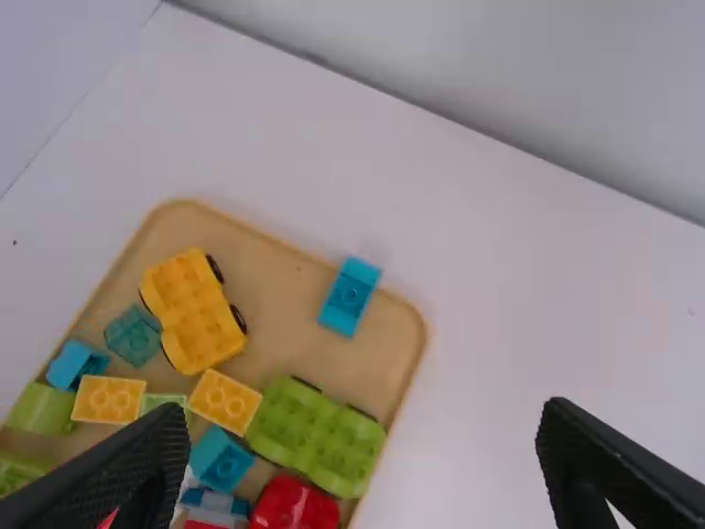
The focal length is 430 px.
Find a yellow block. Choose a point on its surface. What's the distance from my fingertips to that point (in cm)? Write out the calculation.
Where the fingertips would meet: at (364, 424), depth: about 9.5 cm
Yellow block: at (218, 399), depth: about 31.9 cm
Forward = object depth - fingertip depth = 31.9 - 9.5 = 22.4 cm
Right of the fingertips: about -10.7 cm
Down from the fingertips: about 6.3 cm
Straight-line distance = sqrt(forward^2 + right^2 + down^2) = sqrt(22.4^2 + (-10.7)^2 + 6.3^2) = 25.6 cm
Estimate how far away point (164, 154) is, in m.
0.41
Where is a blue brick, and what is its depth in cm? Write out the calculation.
Position in the image: (218, 462)
Edge pixels: (197, 444), (240, 478)
Span in pixels = sqrt((240 - 197)^2 + (478 - 444)^2) = 55 px
Actual span: about 4.0 cm
Distance = focal length * actual span / span in pixels = 430 * 4.0 / 55 = 31.3 cm
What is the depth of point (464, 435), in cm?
34.2
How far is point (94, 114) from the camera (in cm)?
42.6
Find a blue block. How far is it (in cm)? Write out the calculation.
Position in the image: (342, 314)
Edge pixels: (334, 329), (366, 263)
Span in pixels = sqrt((366 - 334)^2 + (329 - 263)^2) = 73 px
Actual span: about 6.0 cm
Distance = focal length * actual span / span in pixels = 430 * 6.0 / 73 = 35.3 cm
